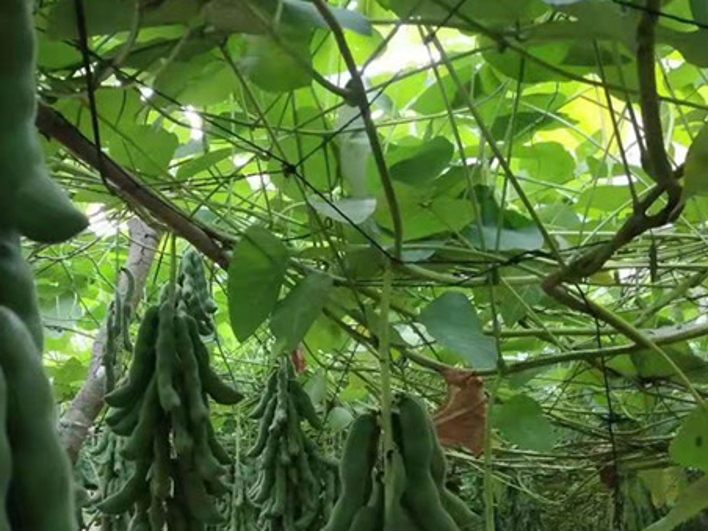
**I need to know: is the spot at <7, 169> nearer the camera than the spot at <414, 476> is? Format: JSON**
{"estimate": true}

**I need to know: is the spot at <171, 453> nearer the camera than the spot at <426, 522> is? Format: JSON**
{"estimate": false}

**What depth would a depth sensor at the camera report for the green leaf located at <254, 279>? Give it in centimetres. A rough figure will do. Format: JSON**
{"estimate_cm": 116}

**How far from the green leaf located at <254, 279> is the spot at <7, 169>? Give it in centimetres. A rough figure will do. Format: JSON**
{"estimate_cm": 52}

